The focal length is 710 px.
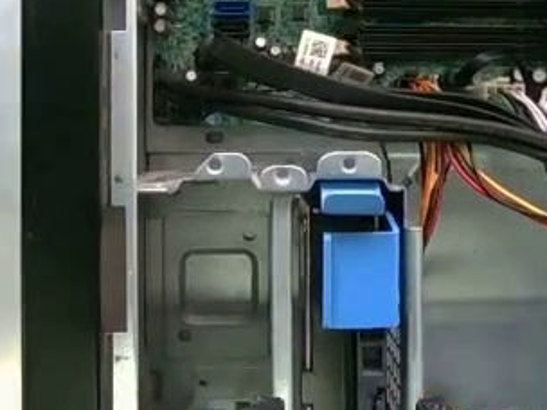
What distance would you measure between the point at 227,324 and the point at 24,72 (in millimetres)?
204

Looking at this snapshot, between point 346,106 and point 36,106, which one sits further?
point 346,106

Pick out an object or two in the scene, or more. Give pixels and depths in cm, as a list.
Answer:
- disk (355, 276): 19.5 cm

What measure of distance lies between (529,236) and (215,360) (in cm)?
16.8

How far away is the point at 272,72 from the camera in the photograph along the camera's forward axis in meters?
0.263

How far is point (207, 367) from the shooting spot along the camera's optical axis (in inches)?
13.95

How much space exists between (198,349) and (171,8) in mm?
163

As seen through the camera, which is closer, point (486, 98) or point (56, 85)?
point (56, 85)

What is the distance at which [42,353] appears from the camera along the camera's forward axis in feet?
0.589

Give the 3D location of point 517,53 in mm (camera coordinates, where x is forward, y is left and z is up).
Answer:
(322, -114, 71)

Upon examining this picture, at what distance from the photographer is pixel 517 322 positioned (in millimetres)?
358

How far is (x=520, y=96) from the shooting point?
301 millimetres

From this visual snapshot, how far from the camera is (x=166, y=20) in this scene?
324 millimetres

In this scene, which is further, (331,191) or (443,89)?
(443,89)

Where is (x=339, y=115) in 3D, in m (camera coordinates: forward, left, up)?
(0.260, -0.024, 0.033)

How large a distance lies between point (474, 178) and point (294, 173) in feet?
0.348

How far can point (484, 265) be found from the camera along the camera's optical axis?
0.356 metres

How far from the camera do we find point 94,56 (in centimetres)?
17.4
